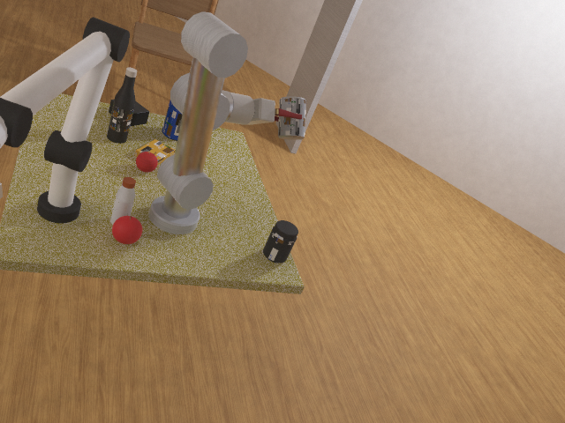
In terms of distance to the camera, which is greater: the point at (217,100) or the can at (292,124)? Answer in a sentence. The can at (292,124) is more distant.
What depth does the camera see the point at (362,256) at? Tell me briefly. 2.75 metres from the camera.
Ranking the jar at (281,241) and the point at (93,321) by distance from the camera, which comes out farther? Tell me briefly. Probably the point at (93,321).
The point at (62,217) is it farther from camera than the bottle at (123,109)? No
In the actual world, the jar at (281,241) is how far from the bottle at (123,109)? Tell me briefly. Roughly 0.63 metres.
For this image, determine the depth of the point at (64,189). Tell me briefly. About 1.19 metres from the camera.
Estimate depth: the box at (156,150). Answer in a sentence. It's about 1.61 metres away.
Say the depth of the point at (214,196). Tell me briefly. Approximately 1.56 metres.
